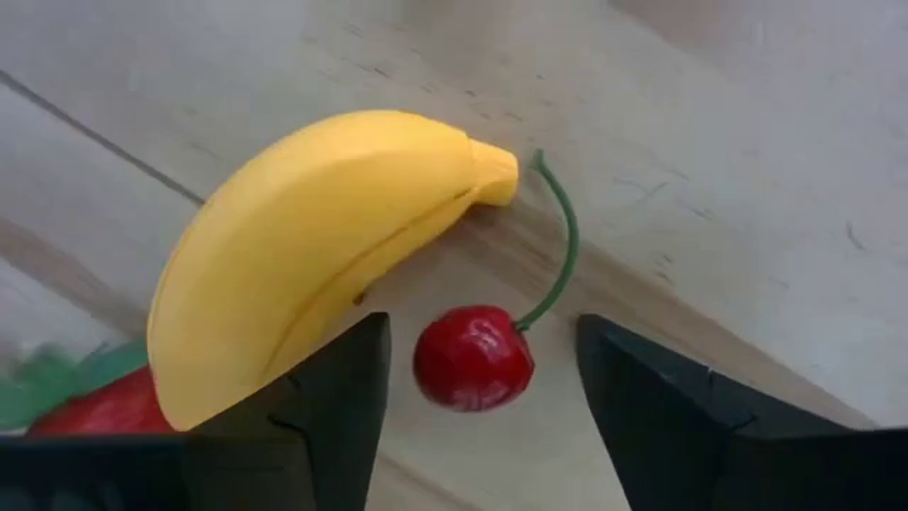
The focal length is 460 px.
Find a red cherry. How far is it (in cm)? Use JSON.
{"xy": [471, 356], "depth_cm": 9.1}
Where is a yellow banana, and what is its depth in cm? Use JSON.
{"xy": [305, 242], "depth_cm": 8.0}
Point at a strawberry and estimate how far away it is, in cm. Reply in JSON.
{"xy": [85, 405], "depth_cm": 10.3}
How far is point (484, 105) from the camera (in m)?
0.102
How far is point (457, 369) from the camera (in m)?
0.092
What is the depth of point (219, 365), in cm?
8.6
